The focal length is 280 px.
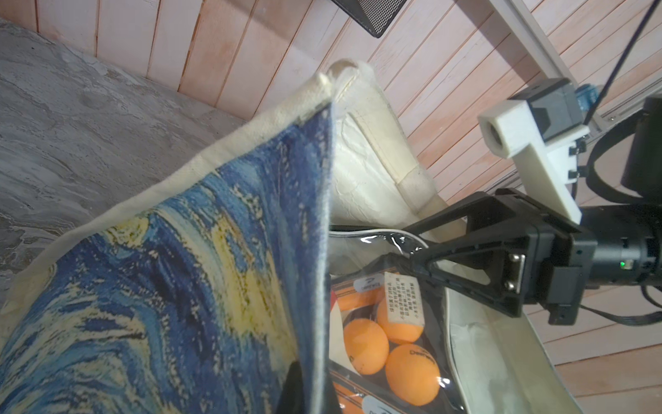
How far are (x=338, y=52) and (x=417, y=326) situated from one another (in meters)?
0.43

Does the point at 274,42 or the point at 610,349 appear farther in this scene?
the point at 610,349

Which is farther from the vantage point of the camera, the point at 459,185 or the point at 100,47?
the point at 459,185

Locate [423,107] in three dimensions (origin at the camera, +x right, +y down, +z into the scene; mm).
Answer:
(193, -197, 619)

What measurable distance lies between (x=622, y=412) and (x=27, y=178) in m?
1.08

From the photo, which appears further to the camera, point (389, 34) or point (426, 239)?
point (389, 34)

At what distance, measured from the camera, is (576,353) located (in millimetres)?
717

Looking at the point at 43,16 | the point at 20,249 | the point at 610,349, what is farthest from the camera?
the point at 610,349

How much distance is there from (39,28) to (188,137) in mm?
233

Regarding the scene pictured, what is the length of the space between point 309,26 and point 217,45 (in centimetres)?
14.6

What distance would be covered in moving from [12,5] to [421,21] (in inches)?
22.76

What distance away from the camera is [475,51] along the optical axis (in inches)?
21.63

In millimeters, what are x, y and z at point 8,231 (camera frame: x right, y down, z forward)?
(-289, 20, 226)

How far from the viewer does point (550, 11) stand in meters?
0.53

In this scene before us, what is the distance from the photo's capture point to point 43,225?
244 mm

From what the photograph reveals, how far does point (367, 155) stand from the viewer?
0.21m

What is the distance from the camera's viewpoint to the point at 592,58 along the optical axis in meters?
0.62

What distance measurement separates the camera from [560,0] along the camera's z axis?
20.47 inches

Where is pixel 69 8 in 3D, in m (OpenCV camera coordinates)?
(-0.348, -0.247, 0.349)

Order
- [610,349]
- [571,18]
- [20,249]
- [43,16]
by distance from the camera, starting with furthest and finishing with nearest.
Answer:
[610,349] > [571,18] > [43,16] > [20,249]

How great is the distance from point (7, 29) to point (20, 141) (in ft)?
0.55

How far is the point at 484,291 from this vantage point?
194 mm

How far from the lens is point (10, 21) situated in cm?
32.6
